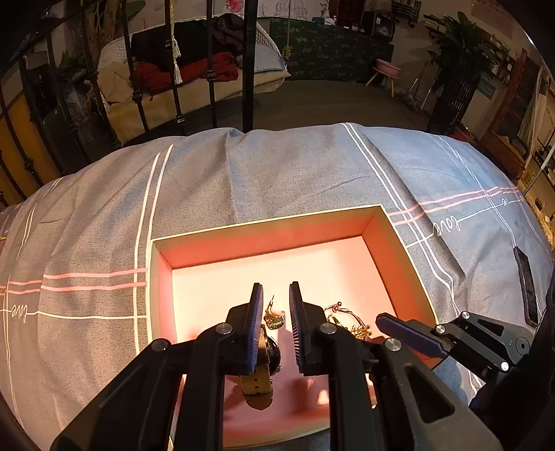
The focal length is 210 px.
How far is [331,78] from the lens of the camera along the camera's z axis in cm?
193.1

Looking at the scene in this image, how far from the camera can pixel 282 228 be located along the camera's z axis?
0.168m

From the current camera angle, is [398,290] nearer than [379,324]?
No

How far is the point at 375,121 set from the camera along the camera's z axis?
1.477m

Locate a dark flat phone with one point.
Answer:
[527, 288]

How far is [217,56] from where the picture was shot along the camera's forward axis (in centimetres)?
83.3

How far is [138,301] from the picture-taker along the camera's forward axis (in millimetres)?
154

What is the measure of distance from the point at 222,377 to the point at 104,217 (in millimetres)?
218

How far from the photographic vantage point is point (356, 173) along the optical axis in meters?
0.262

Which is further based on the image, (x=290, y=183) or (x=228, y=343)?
(x=290, y=183)

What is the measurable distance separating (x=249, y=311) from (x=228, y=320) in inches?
0.42

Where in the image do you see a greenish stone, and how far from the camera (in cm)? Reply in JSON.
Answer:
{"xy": [274, 321], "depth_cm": 16.3}

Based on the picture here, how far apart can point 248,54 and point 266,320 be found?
68.9 cm

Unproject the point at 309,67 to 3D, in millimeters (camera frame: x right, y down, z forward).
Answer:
(345, -1766, 1733)

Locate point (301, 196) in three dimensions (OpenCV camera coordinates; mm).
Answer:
(27, -41, 234)

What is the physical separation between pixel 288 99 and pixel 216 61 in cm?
82.7

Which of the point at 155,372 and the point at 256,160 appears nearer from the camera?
the point at 155,372

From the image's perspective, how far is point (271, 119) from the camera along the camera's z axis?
130.1 cm

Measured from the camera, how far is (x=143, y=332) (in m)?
0.141
